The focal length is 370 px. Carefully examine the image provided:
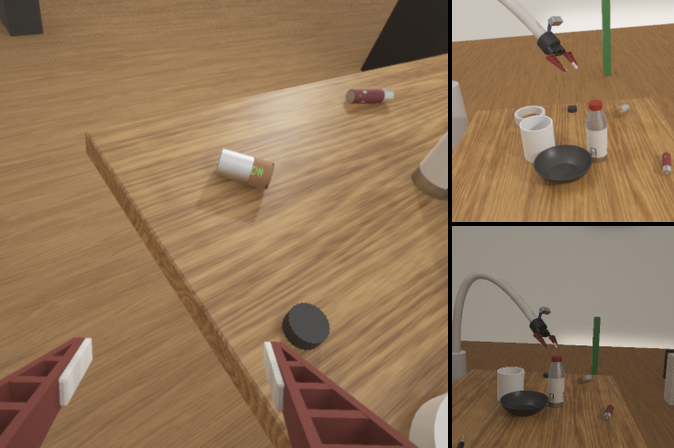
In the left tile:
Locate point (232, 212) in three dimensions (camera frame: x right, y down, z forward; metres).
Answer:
(0.008, -0.010, 0.328)

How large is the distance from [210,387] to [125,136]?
69.2 cm

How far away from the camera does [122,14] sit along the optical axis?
1.97 m

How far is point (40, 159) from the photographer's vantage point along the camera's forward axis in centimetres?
117.9

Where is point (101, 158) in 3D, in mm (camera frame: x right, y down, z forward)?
(-115, -61, 337)

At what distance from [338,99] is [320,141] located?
4.40 inches

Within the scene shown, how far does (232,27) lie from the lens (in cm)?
216.6

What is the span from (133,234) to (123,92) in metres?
0.74

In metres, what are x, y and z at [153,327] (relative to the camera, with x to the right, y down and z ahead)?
(-0.178, 0.260, 0.921)

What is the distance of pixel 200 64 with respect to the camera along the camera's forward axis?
5.925 ft

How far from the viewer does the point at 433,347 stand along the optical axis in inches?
11.37

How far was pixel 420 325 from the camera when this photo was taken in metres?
0.30

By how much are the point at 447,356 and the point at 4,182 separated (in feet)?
3.88

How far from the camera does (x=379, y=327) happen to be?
0.946 feet

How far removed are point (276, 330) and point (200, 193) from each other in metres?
0.14

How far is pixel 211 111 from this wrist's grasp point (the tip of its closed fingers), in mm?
328

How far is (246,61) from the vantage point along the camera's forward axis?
1929mm

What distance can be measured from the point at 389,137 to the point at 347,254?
0.22 meters

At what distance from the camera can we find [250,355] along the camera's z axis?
0.819 ft
